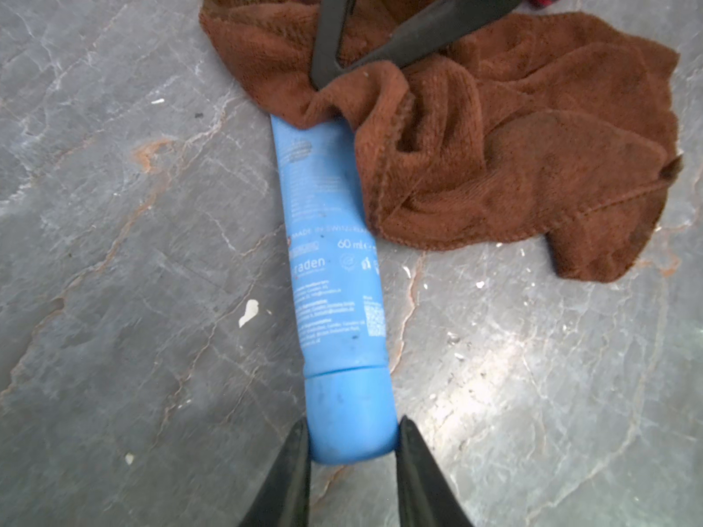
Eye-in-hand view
1. Is the separation between the point at (242,87) and the camera under 90 millimetres?
no
2. Estimate the real-world distance between the point at (264,379) and the blue toothpaste tube at (330,273).
About 55 millimetres apart.
3. Compared with the blue toothpaste tube at (330,273), is the point at (646,279) closer to the camera?
no
4. So how far away from us is the brown cloth at (503,150) in this picture?
140 millimetres from the camera.
5. Check: the point at (701,185) nearer than 74 millimetres to camera?
no
